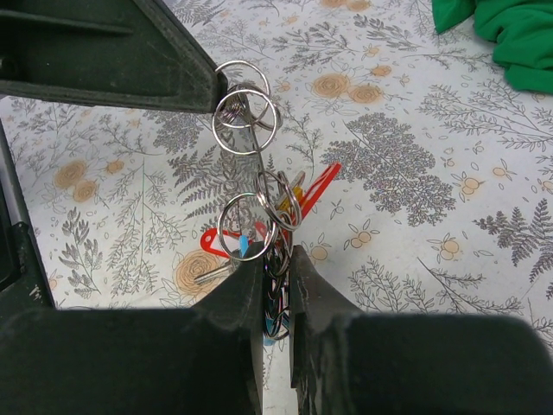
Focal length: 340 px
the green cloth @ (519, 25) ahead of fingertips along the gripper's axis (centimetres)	22.9
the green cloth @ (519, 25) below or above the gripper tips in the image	above
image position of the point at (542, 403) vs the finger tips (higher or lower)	lower
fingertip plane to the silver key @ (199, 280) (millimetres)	46
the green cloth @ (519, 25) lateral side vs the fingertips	right
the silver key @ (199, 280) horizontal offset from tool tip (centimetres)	left: 6.2
